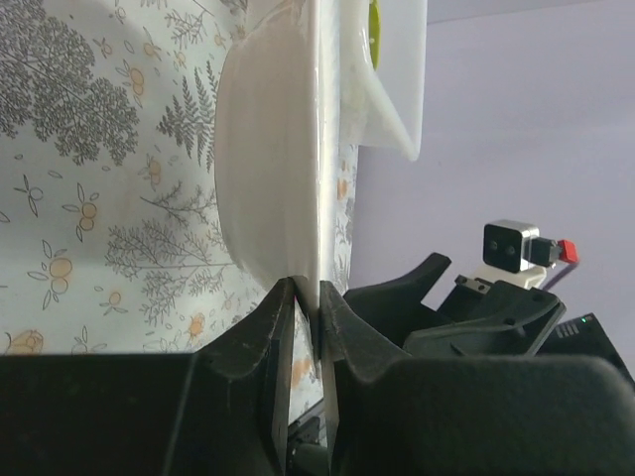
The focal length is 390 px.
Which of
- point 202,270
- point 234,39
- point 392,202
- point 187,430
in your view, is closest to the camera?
point 187,430

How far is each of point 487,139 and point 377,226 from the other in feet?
0.857

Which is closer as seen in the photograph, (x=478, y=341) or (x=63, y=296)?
(x=63, y=296)

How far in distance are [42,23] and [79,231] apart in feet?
0.358

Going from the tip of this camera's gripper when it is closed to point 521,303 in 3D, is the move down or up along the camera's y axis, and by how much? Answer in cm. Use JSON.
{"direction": "down", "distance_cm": 2.8}

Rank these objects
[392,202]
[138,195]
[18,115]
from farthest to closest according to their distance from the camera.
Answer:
1. [392,202]
2. [138,195]
3. [18,115]

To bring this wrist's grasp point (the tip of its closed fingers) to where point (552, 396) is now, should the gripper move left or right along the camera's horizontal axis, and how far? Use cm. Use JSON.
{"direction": "right", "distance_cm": 2.1}

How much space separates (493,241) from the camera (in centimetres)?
35.4

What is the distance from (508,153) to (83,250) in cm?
71.1

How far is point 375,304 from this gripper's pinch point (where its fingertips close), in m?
0.194

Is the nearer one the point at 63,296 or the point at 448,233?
the point at 63,296

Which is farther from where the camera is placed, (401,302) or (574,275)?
(574,275)

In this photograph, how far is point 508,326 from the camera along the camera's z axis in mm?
270

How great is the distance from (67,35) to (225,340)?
21.5 centimetres

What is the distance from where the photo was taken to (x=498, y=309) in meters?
0.297

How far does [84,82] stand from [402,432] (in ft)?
0.836

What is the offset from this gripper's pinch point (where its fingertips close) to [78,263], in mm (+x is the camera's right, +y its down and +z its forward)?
(-132, -6, 73)

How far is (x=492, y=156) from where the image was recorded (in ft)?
2.352

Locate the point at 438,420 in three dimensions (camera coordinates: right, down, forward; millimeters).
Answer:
(10, 14, 30)

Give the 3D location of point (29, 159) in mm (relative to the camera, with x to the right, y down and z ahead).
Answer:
(-142, -42, 194)

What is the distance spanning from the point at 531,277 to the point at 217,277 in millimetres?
271

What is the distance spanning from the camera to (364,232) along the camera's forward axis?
2.603ft

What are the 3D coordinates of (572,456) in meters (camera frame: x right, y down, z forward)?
(0.020, 0.016, 0.029)

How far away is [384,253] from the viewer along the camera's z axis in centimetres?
77.6

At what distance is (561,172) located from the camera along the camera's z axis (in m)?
0.673

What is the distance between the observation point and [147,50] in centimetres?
26.2

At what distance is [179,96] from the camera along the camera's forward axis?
29.3 centimetres
